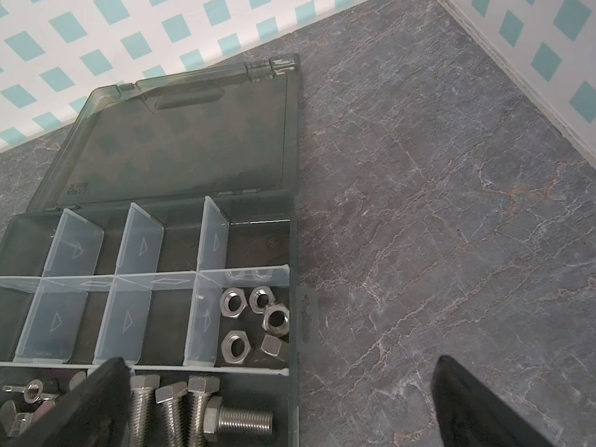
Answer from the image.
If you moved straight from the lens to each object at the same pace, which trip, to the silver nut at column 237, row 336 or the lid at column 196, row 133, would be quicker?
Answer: the silver nut
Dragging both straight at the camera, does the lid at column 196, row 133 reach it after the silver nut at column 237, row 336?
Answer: yes
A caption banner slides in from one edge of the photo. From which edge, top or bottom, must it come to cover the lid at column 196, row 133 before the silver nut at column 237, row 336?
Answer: top
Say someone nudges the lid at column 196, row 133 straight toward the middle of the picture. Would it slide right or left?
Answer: right
